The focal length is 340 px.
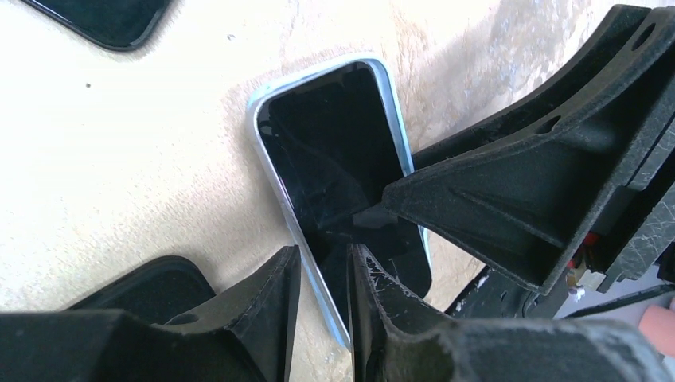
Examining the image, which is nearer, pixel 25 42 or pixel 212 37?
pixel 25 42

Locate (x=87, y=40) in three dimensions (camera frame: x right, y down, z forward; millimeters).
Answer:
(-83, -50, 110)

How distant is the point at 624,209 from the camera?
121 mm

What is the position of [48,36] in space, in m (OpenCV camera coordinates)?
(-0.094, -0.050, 0.108)

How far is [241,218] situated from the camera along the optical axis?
0.510 feet

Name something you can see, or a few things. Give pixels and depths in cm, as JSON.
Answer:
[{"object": "light blue case", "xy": [252, 103], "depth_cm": 14.2}]

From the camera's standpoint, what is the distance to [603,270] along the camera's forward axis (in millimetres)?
124

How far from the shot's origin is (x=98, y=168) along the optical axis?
0.122 metres

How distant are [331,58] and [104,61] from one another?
0.092m

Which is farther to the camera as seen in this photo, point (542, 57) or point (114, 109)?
point (542, 57)

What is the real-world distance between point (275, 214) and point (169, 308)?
2.33 inches

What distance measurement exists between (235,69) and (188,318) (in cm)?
10.4

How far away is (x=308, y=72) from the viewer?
147mm

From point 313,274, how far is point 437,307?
123mm

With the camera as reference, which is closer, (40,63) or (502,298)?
(40,63)

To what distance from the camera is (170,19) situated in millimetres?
125

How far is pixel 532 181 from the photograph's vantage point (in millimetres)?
131

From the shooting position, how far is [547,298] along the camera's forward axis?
32.9 cm
